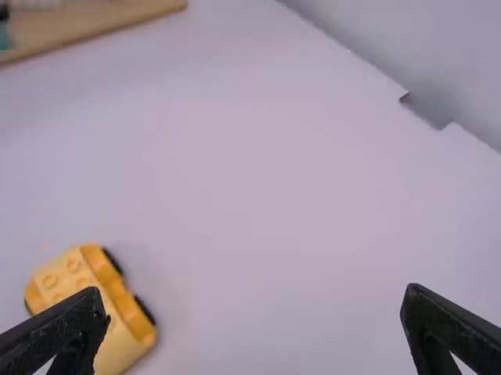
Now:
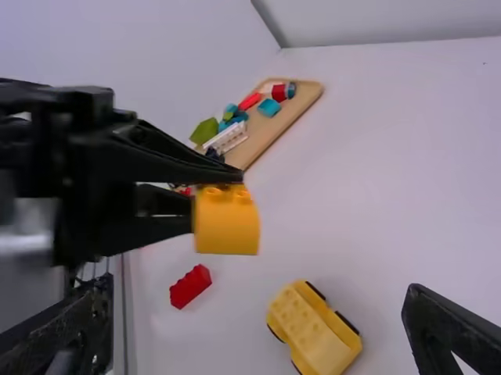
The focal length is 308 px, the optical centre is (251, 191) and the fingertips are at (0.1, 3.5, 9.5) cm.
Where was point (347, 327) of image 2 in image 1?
[142, 315]
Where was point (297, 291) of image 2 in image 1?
[86, 260]
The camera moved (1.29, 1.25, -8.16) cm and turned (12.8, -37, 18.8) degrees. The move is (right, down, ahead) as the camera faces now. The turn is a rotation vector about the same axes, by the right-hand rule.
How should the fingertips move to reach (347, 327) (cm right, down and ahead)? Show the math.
Match in image 1: (142, 315)
Lens distortion: small
Without the rotation = (142, 315) rotated by (-12.8, 37, -18.8) degrees = (413, 410)
Shift in y = 410 - 327 = 83 px
Pixels from centre = 410 - 191 = 219 px
Depth = (focal length * move down - pixels from centre * move ahead) / shift = (308 * 1.25 - 219 * (-8.16)) / 83 = (385 - (-1787.04)) / 83 = 2172.04 / 83 = 26.2 cm
Right of the camera ~ 8.2 cm
Down from the camera ~ 11.8 cm
From the fingertips = (right, down, depth) - fingertips = (8.2, 11.8, 26.2) - (0.1, 3.5, 9.5) = (8.1, 8.3, 16.7) cm
Is that point where the fingertips would close? no
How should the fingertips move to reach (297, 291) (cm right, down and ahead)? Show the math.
Match in image 1: (86, 260)
Lens distortion: small
Without the rotation = (86, 260) rotated by (-12.8, 37, -18.8) degrees = (334, 346)
Shift in y = 346 - 291 = 55 px
Pixels from centre = 346 - 191 = 155 px
Depth = (focal length * move down - pixels from centre * move ahead) / shift = (308 * 1.25 - 155 * (-8.16)) / 55 = (385 - (-1264.8)) / 55 = 1649.8 / 55 = 30.0 cm
Right of the camera = (x - centre x) * depth / focal length = (297 - 251) * 30.0 / 308 = 4.5 cm
Down from the camera = (y - centre y) * depth / focal length = (291 - 191) * 30.0 / 308 = 9.7 cm
From the fingertips = (right, down, depth) - fingertips = (4.5, 9.7, 30.0) - (0.1, 3.5, 9.5) = (4.4, 6.2, 20.5) cm
Is that point where the fingertips would close? no
